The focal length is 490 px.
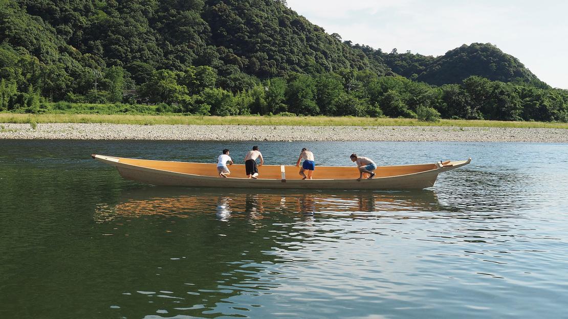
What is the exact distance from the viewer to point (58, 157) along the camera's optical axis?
31719 mm

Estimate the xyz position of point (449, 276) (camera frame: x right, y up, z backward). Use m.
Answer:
(3.08, -2.19, -9.17)

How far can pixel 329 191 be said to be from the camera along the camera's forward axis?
65.7ft

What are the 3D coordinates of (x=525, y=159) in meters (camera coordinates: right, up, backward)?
(17.32, -0.02, -35.19)

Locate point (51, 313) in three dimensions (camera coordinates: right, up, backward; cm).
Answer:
(-347, -230, -732)

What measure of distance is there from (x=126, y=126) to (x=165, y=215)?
140ft

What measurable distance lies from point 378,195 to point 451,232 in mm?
6414

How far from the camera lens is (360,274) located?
9.19 metres

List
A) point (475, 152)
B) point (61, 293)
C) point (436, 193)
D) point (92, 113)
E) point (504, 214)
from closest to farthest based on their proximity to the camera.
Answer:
1. point (61, 293)
2. point (504, 214)
3. point (436, 193)
4. point (475, 152)
5. point (92, 113)

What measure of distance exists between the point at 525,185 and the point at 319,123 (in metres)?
43.0

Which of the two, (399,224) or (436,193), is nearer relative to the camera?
(399,224)

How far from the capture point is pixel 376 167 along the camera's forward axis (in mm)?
20703

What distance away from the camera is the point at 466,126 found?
67.8 meters

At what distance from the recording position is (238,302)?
25.8 feet

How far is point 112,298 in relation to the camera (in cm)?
790

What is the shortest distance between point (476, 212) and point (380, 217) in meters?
3.38

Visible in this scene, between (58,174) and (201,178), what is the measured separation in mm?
9055

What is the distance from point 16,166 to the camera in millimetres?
26516

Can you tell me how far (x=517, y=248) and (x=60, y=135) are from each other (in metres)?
45.9

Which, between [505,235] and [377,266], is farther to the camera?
[505,235]

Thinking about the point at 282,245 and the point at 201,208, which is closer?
the point at 282,245

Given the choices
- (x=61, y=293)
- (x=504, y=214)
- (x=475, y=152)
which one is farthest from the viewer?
(x=475, y=152)

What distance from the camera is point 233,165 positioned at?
69.7ft
